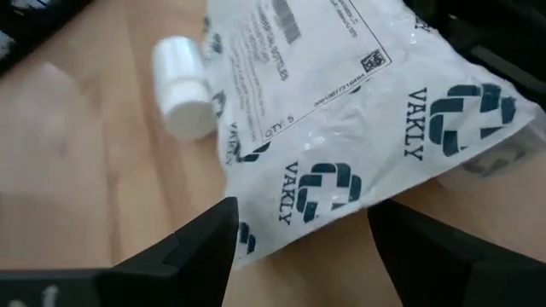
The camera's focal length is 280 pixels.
Q1. How far left or right of the fingertips is the white cap located at (x=182, y=93), in m?
A1. left by 0.066 m

Q2. Estimate how much forward motion is left before the fingertips draw even with the white cap located at (x=182, y=93). Report lengths in m.
A2. approximately 0.073 m

